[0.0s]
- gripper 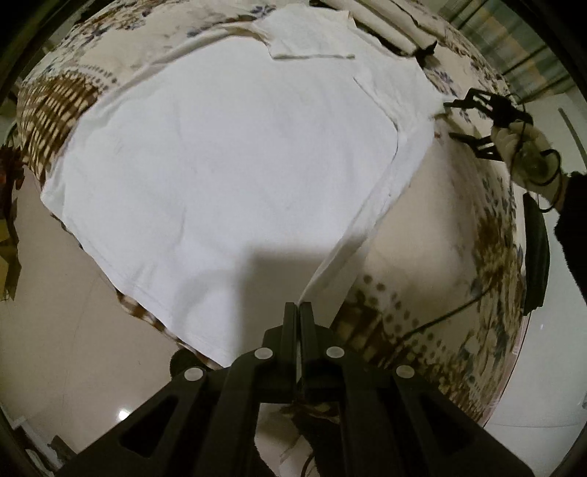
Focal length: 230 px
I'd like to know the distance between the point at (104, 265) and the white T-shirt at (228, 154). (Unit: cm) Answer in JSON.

{"value_cm": 15.9}

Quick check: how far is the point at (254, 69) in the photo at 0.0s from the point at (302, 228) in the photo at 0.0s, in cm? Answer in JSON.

{"value_cm": 21.0}

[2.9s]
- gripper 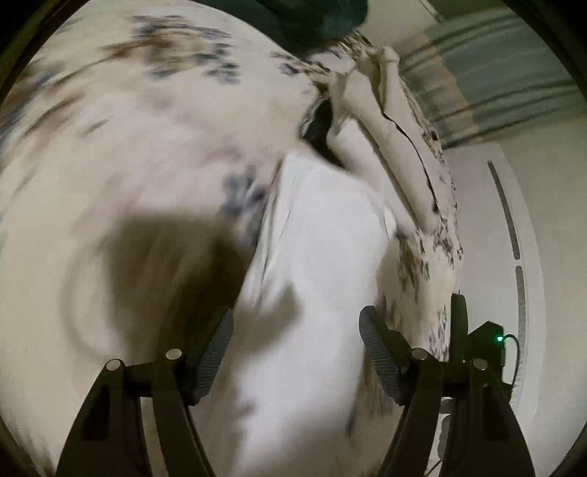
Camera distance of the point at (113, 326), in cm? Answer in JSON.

{"value_cm": 11.2}

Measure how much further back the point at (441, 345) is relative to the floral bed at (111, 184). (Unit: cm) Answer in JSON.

{"value_cm": 45.6}

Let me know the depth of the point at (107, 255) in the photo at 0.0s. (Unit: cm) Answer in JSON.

{"value_cm": 15.2}

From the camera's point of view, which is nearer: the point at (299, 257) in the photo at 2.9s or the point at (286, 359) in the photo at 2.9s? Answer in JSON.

{"value": "point at (286, 359) in the photo at 2.9s"}

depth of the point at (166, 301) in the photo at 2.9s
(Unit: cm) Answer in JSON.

{"value_cm": 14.3}

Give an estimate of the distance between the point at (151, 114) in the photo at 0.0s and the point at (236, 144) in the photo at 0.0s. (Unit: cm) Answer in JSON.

{"value_cm": 11.1}

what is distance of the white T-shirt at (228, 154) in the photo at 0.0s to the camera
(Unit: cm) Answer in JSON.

{"value_cm": 18.8}

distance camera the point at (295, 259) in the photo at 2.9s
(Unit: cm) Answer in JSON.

{"value_cm": 22.9}

